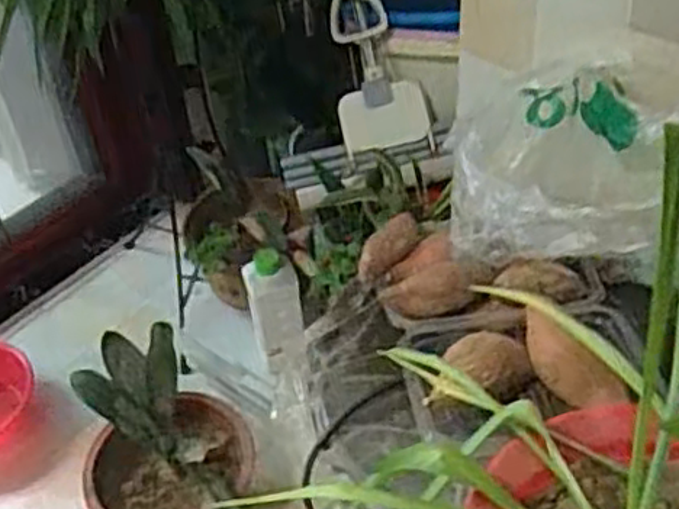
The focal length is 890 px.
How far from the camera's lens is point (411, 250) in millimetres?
1001

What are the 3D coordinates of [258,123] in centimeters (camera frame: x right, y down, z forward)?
(-17.7, -28.7, 193.8)

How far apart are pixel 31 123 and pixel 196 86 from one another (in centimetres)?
46.4

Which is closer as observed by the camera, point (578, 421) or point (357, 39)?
point (578, 421)

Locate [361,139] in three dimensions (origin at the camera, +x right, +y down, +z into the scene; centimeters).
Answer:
(3.8, -19.2, 147.8)

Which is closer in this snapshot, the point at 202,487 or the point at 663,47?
the point at 663,47

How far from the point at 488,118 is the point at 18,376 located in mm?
1133

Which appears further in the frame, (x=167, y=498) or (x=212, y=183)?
(x=212, y=183)

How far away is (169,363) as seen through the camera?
1415 mm

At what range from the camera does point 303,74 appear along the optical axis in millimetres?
1766

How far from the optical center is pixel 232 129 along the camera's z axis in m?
1.970

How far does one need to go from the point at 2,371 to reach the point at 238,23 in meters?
0.830

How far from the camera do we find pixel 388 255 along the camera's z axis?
998mm

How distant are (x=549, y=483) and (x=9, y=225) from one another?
63.53 inches

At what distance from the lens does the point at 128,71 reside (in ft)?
5.240

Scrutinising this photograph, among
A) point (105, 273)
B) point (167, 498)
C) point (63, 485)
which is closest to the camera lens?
point (167, 498)

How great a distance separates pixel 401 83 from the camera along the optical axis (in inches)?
56.81

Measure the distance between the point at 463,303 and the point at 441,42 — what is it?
1.951 feet

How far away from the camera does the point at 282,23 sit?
1790 mm

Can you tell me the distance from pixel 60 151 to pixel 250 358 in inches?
27.68

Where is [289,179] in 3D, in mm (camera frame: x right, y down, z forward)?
(-87, -132, 1541)

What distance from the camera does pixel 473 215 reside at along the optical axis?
934 mm

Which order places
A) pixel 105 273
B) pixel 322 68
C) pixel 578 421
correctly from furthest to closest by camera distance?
pixel 105 273, pixel 322 68, pixel 578 421
